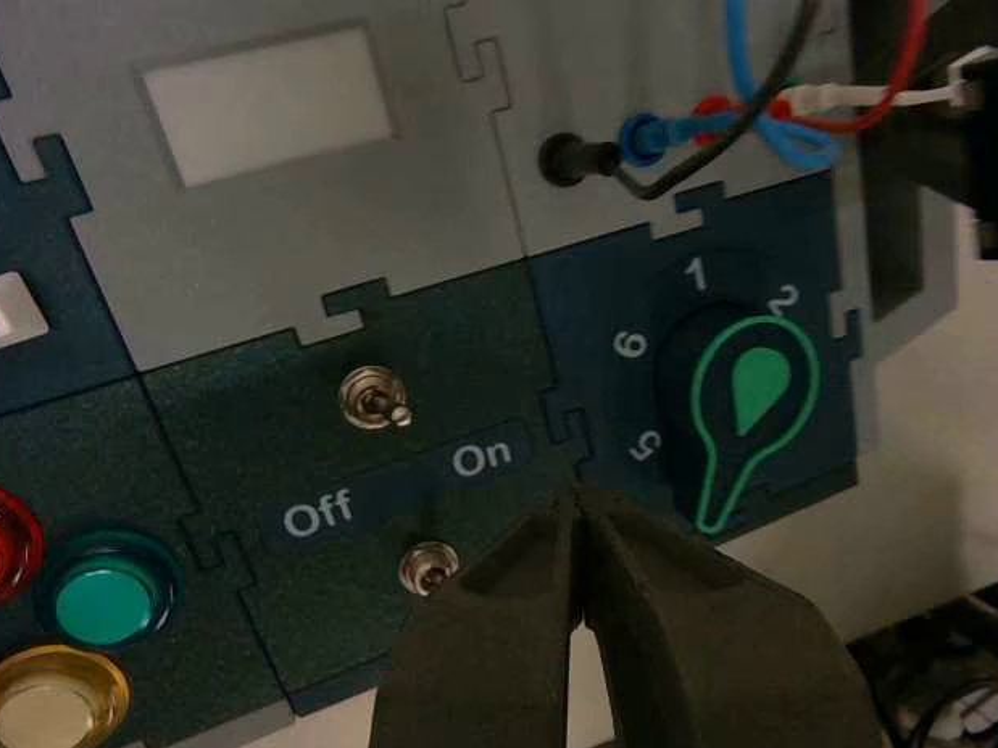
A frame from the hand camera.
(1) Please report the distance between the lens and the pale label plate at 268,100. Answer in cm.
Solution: approx. 15.8 cm
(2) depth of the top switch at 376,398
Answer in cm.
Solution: approx. 18.1 cm
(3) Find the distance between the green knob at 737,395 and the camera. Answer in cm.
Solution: approx. 19.3 cm
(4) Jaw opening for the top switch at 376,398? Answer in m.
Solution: approx. 0.018 m
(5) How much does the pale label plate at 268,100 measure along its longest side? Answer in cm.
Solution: approx. 4.9 cm
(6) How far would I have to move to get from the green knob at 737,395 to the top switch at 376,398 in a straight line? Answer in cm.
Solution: approx. 9.8 cm
